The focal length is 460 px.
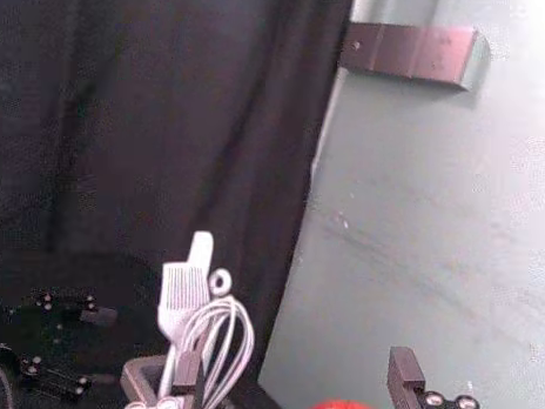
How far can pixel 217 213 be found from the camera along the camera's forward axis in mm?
974

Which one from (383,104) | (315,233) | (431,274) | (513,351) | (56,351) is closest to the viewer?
(56,351)

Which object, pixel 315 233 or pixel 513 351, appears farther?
pixel 315 233

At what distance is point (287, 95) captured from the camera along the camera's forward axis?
92.0 cm

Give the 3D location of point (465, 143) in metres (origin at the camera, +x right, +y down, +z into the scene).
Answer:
(0.313, -0.098, 0.750)

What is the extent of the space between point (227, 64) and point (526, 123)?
0.515m

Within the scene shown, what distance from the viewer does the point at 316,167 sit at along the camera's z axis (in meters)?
0.985

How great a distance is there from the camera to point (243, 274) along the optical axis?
1020 millimetres

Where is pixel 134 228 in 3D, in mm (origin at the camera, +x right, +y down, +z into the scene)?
(-274, 47, 913)

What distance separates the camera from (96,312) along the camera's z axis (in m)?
0.468

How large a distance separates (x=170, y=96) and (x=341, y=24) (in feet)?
1.187

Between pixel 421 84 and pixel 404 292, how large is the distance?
1.206 feet

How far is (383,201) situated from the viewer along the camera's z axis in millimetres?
863

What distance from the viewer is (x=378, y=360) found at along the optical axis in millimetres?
855

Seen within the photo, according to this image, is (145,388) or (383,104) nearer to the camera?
(145,388)

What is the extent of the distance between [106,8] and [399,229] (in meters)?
0.621

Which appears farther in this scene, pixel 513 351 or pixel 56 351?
pixel 513 351

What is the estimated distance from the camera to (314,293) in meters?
0.980

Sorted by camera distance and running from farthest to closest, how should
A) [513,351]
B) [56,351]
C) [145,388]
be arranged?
[513,351] → [56,351] → [145,388]

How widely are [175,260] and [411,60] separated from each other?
601 mm

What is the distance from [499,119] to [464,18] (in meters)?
0.187

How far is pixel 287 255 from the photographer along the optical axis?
3.266ft

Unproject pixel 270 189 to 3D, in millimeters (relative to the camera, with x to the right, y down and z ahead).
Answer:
(-4, -31, 971)
